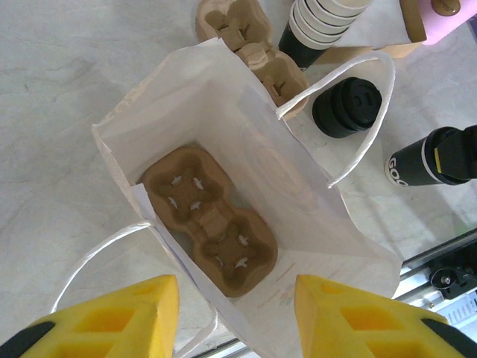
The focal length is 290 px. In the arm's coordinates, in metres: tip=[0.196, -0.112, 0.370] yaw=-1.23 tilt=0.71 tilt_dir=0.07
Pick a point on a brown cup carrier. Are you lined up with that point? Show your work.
Brown cup carrier: at (188, 186)
Going straight down, the gripper lands at: (199, 268)
Offset right in the picture: about 0.007 m (measured in the arm's xy plane; from this camera angle, the point appears left of the landing spot)
Offset up in the picture: about 0.106 m
Picture right, in the arm's axes = (cos(yaw), sin(yaw)) = (cos(-1.23), sin(-1.23)) = (0.334, -0.942)
Picture up, in the arm's axes = (-sin(yaw), cos(yaw)) = (0.942, 0.334)
Move = offset right * picture right + offset up * picture up = 0.007 * (0.334, -0.942) + 0.106 * (0.942, 0.334) = (0.102, 0.029) m
Target = tip + move = (0.196, -0.112) + (0.102, 0.029) = (0.298, -0.083) m
Distance to move = sqrt(0.102^2 + 0.029^2) = 0.106 m
Lined up (within 0.02 m)? 0.106 >= 0.02, so no
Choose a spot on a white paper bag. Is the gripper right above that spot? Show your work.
White paper bag: at (203, 98)
Going straight down, the gripper lands at: (199, 268)
Offset right in the picture: about 0.007 m
Offset up in the picture: about 0.154 m
Picture right, in the arm's axes = (cos(yaw), sin(yaw)) = (cos(-1.23), sin(-1.23)) = (0.334, -0.942)
Picture up, in the arm's axes = (-sin(yaw), cos(yaw)) = (0.942, 0.334)
Move = offset right * picture right + offset up * picture up = 0.007 * (0.334, -0.942) + 0.154 * (0.942, 0.334) = (0.147, 0.045) m
Target = tip + move = (0.196, -0.112) + (0.147, 0.045) = (0.343, -0.067) m
Distance to move = sqrt(0.147^2 + 0.045^2) = 0.154 m
Lined up (within 0.02 m)? 0.154 >= 0.02, so no
